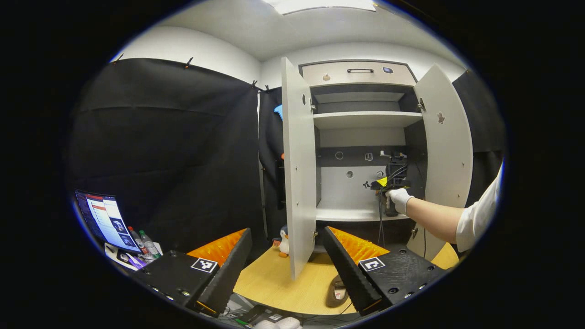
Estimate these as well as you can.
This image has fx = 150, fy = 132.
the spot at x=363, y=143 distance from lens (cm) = 66.6
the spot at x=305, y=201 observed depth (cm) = 38.7
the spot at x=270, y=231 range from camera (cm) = 115.3
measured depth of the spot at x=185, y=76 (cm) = 50.3
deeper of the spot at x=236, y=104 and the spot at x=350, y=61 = spot at x=236, y=104
